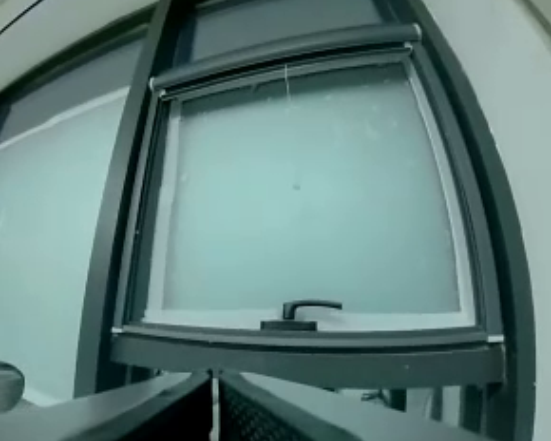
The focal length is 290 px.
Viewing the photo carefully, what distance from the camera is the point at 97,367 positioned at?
0.544 metres

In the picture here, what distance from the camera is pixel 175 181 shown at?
2.709 feet

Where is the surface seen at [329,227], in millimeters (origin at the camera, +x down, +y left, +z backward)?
(15, -128, -684)

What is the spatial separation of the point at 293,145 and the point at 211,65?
14.53 inches

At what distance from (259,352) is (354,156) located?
520mm

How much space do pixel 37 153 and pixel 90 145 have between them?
0.416m

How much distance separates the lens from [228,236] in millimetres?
726

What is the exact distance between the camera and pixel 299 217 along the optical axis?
0.707 m

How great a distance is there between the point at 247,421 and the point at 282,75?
0.939m

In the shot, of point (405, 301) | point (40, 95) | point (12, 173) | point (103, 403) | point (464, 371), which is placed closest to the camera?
point (103, 403)

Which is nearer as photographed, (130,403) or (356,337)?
(130,403)

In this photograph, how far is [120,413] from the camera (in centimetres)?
6.4

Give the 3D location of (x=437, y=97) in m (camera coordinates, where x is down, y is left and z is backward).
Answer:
(-0.294, -0.403, -0.654)

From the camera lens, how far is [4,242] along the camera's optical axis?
0.900 m

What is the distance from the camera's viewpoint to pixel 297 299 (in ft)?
2.091

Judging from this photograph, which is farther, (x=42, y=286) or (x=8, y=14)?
(x=8, y=14)

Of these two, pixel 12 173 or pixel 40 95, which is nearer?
pixel 12 173

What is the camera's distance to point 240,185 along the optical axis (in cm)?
77.4

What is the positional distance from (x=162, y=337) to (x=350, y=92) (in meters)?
0.828

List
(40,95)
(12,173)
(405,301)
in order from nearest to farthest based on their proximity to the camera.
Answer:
(405,301), (12,173), (40,95)

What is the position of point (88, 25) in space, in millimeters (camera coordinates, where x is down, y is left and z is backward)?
(-1139, 1004, -1228)

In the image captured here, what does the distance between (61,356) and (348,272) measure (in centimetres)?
85.0

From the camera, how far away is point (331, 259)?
0.656 m
